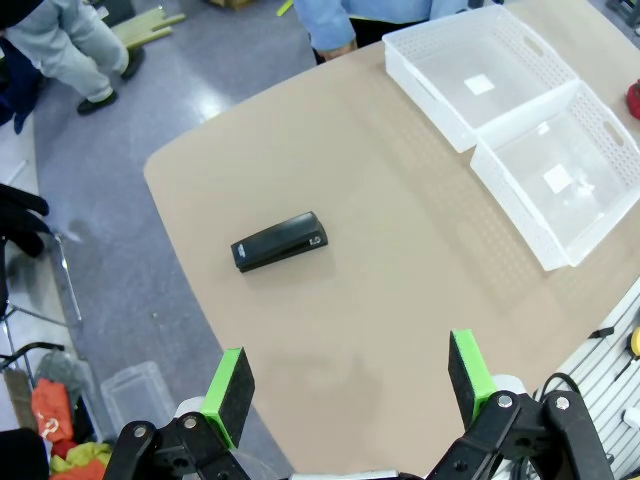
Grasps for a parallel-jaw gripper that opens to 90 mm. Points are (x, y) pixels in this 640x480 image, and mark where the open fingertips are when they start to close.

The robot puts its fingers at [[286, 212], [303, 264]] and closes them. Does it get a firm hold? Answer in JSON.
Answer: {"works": true}

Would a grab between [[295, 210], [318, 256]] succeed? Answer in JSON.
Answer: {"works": true}

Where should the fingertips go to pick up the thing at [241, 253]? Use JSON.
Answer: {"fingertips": [[270, 219], [290, 269]]}

